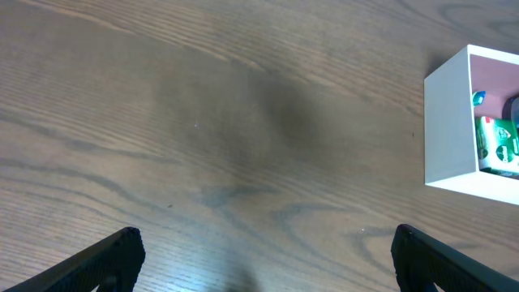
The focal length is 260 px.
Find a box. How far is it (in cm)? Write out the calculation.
Position in the image: (482, 69)
Edges: (471, 45), (471, 194)
Span in pixels = 194 − 45 = 149 px
Physical span ≈ 21.3 cm
Distance from the camera = focal length × physical span / span in pixels = 260 × 21.3 / 149 = 37.2 cm
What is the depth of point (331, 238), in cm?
35.9
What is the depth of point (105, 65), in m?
0.395
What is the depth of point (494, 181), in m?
0.325
